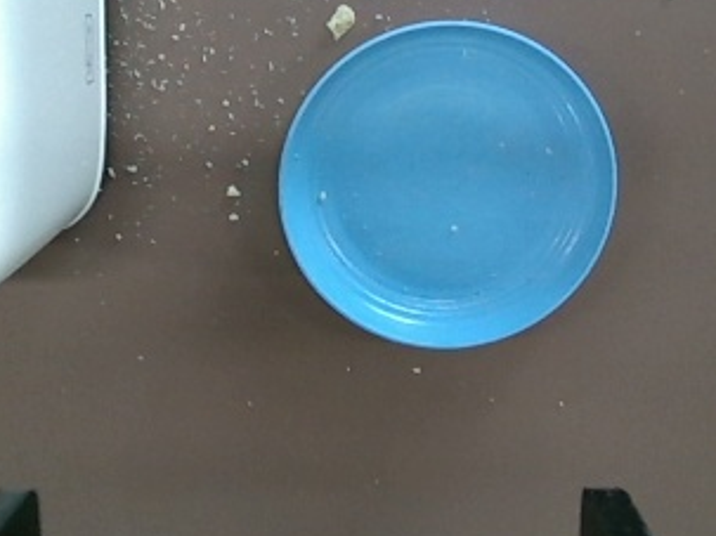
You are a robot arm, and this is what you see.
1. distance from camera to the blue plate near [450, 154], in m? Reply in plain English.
Measured from the camera, the blue plate near [450, 154] is 0.55 metres away.
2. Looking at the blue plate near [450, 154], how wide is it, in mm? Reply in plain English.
The blue plate near [450, 154] is roughly 198 millimetres across.
